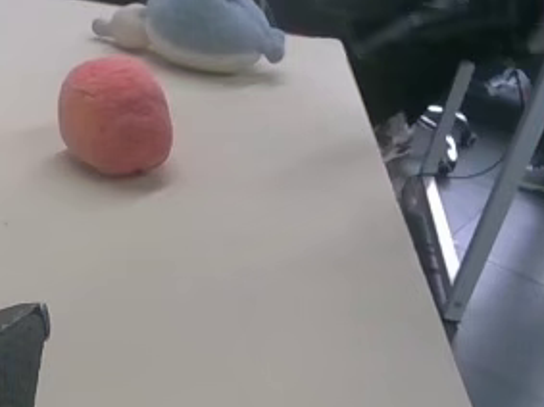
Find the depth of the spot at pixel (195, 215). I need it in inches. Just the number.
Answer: 15.6
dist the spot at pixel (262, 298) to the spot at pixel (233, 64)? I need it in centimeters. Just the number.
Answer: 29.7
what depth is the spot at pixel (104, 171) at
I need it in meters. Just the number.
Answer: 0.409
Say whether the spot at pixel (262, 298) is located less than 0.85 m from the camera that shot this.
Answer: Yes.
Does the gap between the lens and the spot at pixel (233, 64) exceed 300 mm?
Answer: Yes.
